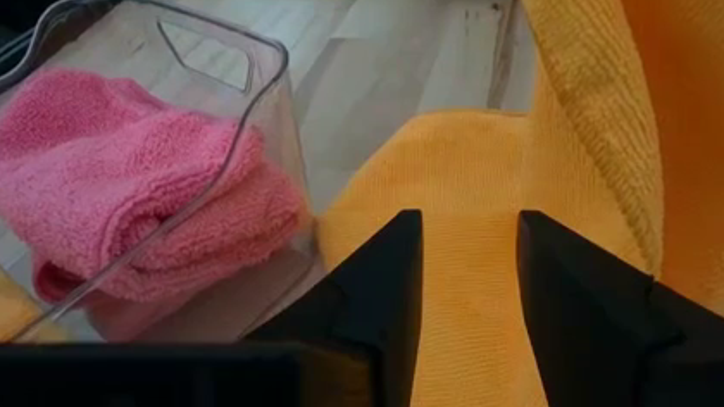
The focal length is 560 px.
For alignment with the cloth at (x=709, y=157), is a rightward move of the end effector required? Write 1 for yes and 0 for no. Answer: 1
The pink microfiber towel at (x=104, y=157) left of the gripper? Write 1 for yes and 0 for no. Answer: 1
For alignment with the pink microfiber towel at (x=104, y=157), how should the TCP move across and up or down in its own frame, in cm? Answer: left: 15.1 centimetres, then down: 3.2 centimetres
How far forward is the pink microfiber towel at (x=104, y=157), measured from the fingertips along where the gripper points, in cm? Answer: about 12.7 centimetres
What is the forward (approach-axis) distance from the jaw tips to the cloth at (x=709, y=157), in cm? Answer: about 5.6 centimetres
